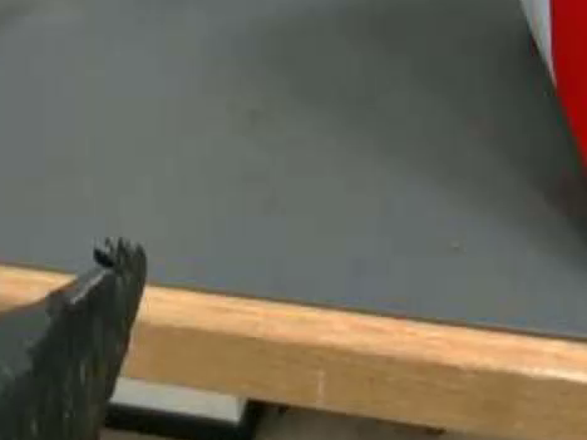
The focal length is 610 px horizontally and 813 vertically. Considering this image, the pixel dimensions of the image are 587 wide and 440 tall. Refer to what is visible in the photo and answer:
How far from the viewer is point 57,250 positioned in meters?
0.274

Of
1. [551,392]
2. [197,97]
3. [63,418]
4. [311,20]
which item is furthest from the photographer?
[311,20]

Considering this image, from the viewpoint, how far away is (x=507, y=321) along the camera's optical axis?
22.2 cm

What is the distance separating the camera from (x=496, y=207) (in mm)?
275

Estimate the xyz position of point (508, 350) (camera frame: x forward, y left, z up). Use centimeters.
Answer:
(21.7, -7.9, -3.6)

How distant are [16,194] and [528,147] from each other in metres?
0.257

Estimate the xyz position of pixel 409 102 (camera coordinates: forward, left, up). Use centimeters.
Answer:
(35.9, -6.9, 5.2)

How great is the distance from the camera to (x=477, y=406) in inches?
8.92

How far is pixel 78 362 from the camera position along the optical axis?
10.2 cm

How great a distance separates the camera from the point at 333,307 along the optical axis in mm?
237

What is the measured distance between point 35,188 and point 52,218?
0.089 ft

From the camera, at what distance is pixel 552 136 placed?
0.319m

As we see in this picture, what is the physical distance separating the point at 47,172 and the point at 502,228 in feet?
0.740

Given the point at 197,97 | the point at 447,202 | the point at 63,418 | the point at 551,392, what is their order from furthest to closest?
the point at 197,97, the point at 447,202, the point at 551,392, the point at 63,418

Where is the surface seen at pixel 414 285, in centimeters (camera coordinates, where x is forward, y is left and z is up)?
(24.0, -4.9, -2.0)

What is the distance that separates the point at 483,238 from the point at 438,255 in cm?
2.3

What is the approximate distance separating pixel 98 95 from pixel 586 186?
0.926 feet

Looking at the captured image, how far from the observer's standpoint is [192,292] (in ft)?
0.820

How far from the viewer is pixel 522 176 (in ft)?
0.956

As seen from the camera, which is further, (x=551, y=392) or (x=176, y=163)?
(x=176, y=163)

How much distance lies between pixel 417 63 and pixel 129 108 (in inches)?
7.12

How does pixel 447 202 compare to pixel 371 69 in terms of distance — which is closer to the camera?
pixel 447 202

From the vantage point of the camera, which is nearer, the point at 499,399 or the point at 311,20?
the point at 499,399
